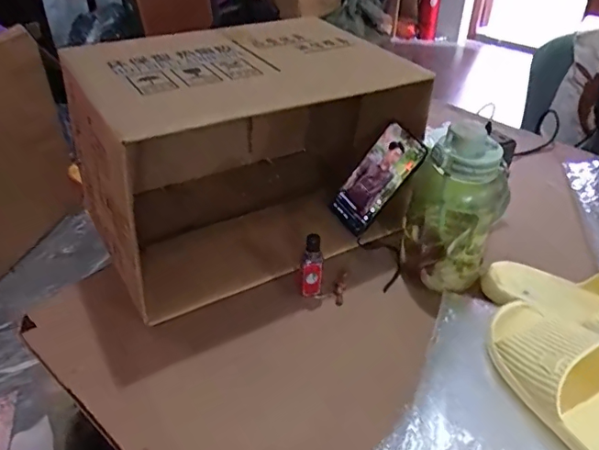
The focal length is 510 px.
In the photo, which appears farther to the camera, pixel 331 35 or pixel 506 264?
pixel 331 35

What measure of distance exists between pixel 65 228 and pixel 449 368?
5.543ft

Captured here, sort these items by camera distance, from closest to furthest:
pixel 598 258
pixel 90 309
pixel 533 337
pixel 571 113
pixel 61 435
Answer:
pixel 533 337 → pixel 90 309 → pixel 598 258 → pixel 61 435 → pixel 571 113

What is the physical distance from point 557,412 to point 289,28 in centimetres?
58.2

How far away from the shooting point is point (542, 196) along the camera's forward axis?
0.819m

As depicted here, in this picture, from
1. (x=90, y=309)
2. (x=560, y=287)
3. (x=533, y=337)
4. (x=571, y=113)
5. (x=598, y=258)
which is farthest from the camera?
(x=571, y=113)

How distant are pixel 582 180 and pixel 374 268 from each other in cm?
44.8

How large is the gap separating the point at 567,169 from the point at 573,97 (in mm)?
552

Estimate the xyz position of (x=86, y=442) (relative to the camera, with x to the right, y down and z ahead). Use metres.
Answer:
(-0.349, 0.356, 0.842)

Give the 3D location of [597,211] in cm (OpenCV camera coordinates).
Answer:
(47.6, -2.1, 81.9)

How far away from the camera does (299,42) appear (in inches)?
27.46

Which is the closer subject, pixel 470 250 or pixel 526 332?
pixel 526 332

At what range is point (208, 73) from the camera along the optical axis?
0.590 metres

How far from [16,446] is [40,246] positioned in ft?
3.071

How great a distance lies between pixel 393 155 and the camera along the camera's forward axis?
701mm

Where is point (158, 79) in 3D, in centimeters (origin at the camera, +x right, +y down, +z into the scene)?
(-15.9, -16.4, 57.8)

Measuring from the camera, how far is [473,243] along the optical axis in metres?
0.637

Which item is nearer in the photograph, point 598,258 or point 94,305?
point 94,305

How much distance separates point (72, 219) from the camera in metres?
1.892

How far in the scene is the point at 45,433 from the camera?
111.6 centimetres

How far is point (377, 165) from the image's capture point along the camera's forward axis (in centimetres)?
71.9

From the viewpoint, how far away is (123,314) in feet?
1.965

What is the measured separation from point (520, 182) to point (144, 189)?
619mm
